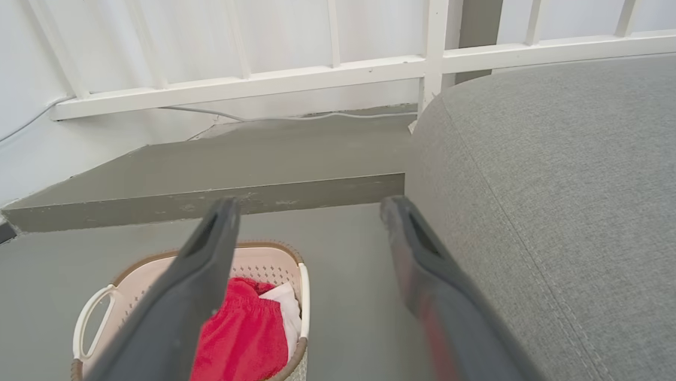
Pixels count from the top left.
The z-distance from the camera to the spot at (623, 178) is 285 mm.
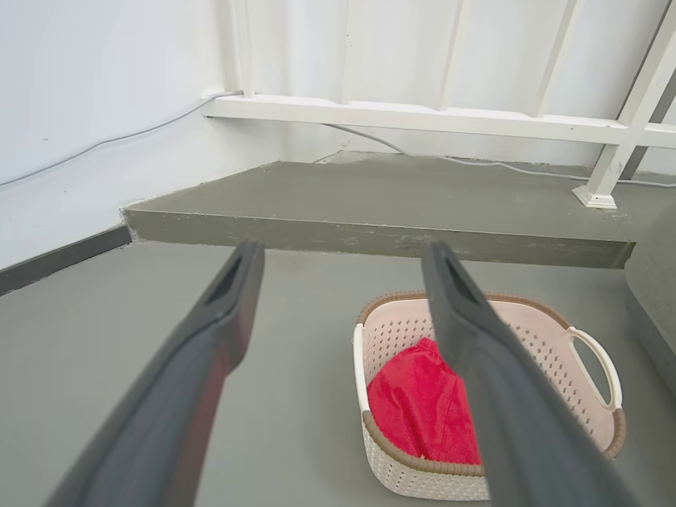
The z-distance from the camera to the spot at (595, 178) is 864 mm.
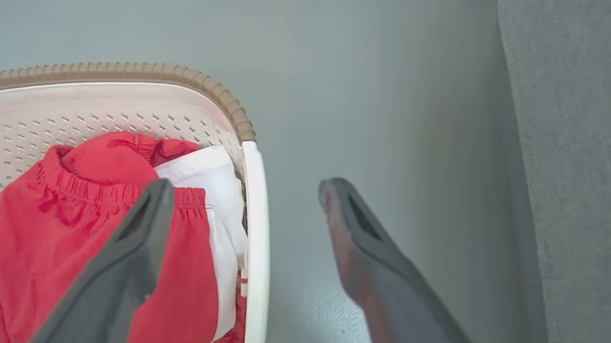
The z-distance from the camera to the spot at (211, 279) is 255 mm.
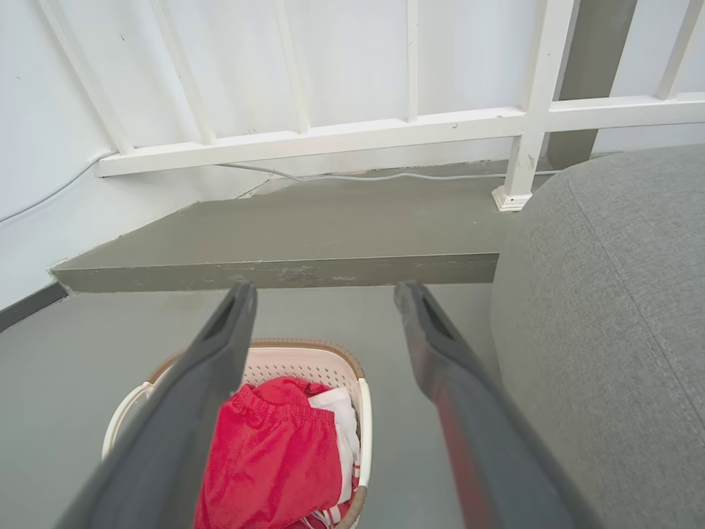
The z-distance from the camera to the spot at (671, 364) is 208 mm.
